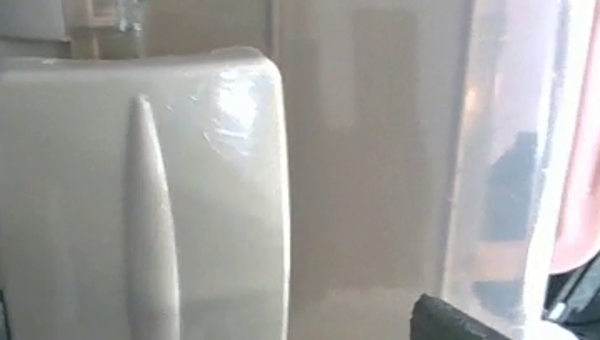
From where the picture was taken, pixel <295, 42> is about 173 mm away.
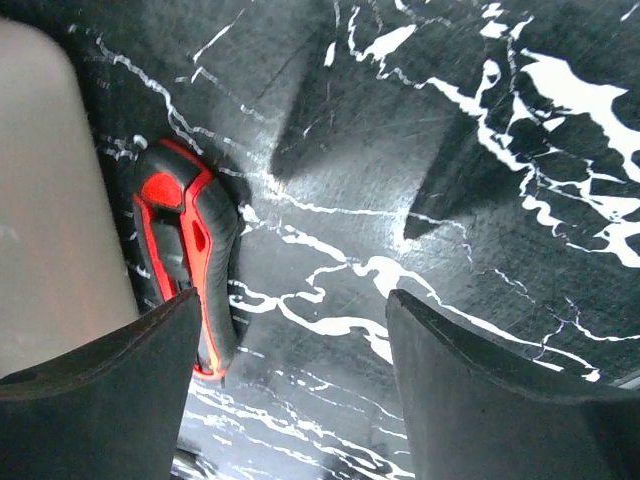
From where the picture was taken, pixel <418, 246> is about 157 mm away.
